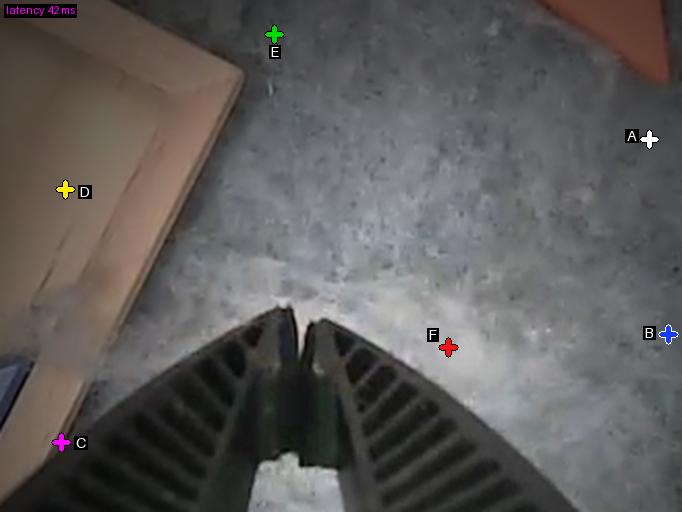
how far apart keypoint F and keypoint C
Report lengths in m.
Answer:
0.077
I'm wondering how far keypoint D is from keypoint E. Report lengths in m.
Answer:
0.050
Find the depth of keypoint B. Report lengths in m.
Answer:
0.187
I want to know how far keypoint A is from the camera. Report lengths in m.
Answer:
0.183
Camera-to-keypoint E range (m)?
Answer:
0.180
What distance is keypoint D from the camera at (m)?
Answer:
0.181
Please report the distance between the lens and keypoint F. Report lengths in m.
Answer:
0.187
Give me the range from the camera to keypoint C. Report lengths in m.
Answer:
0.183
